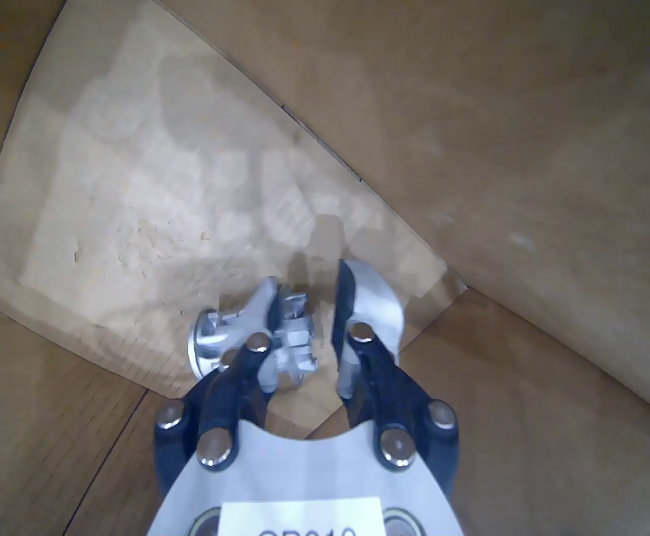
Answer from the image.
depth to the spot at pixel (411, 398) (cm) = 8
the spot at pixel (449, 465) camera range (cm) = 7
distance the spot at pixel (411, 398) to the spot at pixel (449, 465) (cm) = 2
